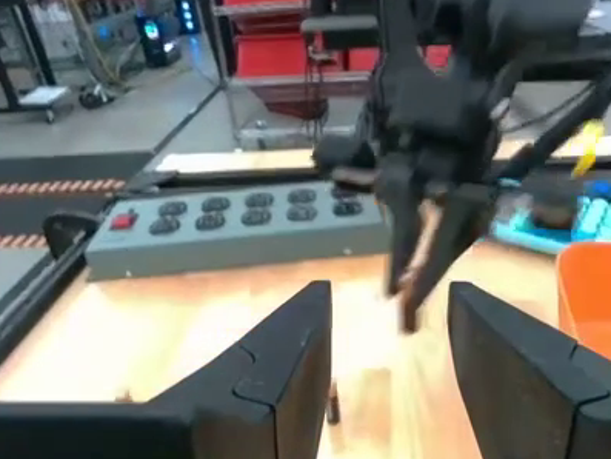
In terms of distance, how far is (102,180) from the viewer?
9.522 ft

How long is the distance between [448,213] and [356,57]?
84.89 inches

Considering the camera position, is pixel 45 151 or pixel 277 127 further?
pixel 45 151

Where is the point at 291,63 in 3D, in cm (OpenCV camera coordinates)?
(-6.4, -81.5, 245.1)

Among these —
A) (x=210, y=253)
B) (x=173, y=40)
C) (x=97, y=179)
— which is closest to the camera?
(x=210, y=253)

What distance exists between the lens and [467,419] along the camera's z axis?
35.3 cm

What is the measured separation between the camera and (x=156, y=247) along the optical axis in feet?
1.791

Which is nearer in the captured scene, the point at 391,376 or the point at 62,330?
the point at 391,376

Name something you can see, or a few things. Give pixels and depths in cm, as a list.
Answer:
- battery [408,308]: 32.6 cm

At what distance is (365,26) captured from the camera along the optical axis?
3.273 feet

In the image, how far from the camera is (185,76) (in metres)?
4.742

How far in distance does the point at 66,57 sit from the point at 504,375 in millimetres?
5460

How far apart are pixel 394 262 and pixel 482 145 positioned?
94 millimetres

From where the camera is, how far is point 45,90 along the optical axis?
4175mm

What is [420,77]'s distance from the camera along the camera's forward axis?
294 millimetres

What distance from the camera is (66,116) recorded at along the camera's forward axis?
13.303 ft

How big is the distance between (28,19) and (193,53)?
1643 millimetres

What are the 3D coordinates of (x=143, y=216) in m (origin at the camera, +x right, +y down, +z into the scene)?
(-0.185, -0.016, 0.597)
